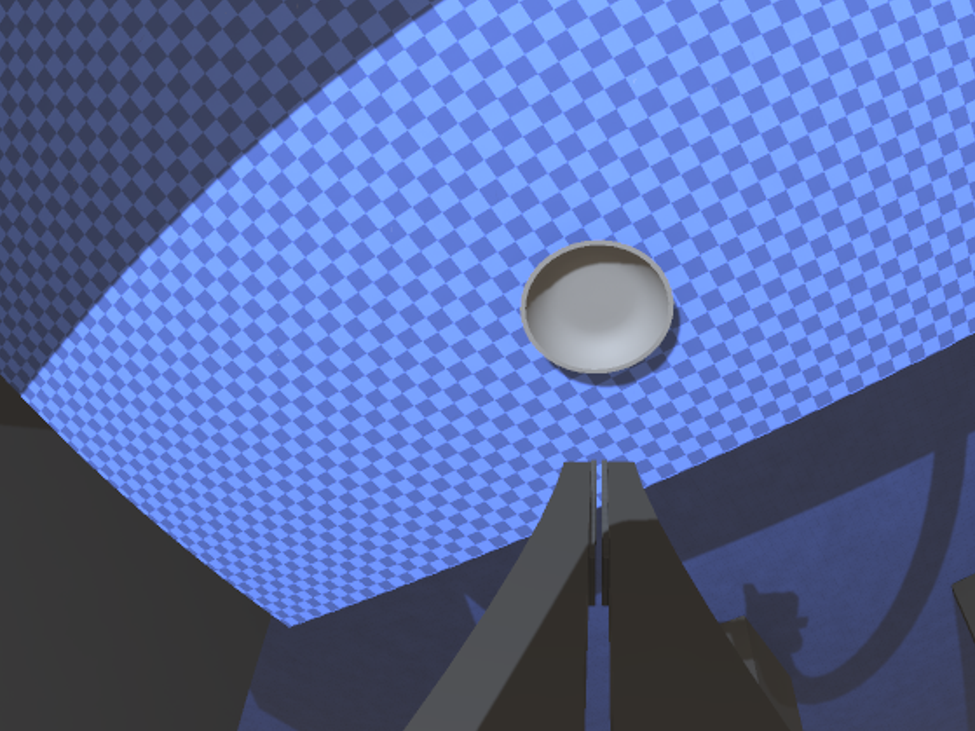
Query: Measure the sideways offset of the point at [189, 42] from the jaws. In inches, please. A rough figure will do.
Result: To line the gripper up with the point at [189, 42], it needs to move 9 in to the left.
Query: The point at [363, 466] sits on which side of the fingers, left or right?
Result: To center on the point at [363, 466], the arm must translate left.
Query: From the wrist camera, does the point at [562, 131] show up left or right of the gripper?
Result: From the hand's current position, the point at [562, 131] is to the left.
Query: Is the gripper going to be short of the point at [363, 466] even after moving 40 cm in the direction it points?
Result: No
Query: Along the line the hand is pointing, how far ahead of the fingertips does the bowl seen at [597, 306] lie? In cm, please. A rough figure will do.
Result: The fingertips would draw level with the bowl seen at [597, 306] after a forward move of 27 cm.
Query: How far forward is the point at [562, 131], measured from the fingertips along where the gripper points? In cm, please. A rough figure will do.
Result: In the gripper's forward direction, the gap from the tips to the point at [562, 131] measures 23 cm.
